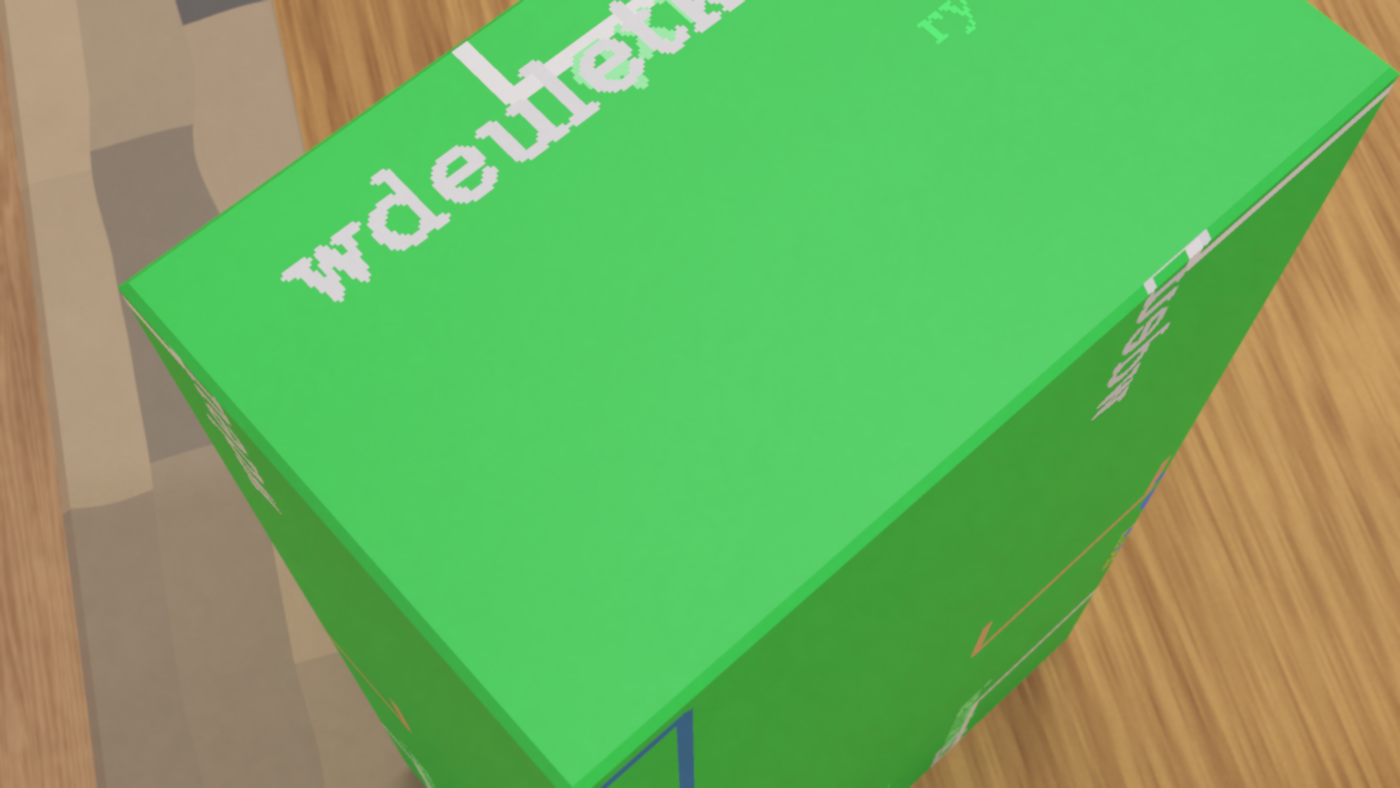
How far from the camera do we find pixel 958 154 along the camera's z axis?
15.3 centimetres

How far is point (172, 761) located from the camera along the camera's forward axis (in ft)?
0.962

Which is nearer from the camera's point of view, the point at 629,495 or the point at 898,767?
the point at 629,495

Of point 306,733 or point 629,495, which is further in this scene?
point 306,733

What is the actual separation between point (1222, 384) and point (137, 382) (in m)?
0.190

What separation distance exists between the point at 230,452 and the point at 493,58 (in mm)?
43

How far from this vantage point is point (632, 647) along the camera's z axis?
13.5 centimetres

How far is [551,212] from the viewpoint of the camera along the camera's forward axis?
0.493 ft

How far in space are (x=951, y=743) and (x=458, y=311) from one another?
16.5cm

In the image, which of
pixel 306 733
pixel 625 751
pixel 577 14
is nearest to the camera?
pixel 625 751

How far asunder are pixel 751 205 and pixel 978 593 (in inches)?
2.53

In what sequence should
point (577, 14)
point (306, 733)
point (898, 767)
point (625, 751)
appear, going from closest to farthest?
point (625, 751)
point (577, 14)
point (898, 767)
point (306, 733)

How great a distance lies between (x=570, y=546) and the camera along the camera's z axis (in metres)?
0.138

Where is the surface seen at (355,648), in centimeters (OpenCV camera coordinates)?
(-3.9, 2.9, 20.7)

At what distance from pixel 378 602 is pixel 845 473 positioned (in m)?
0.039

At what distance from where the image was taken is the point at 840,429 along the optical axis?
0.142 m

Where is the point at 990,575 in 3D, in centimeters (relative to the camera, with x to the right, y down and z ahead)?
(3.1, 1.9, 19.3)

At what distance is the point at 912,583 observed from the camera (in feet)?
0.539

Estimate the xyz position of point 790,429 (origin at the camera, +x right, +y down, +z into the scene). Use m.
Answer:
(0.007, 0.003, 0.142)

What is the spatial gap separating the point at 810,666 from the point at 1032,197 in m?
0.044

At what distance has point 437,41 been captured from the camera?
352 mm

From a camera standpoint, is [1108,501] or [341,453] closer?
[341,453]

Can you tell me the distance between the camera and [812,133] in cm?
15.3
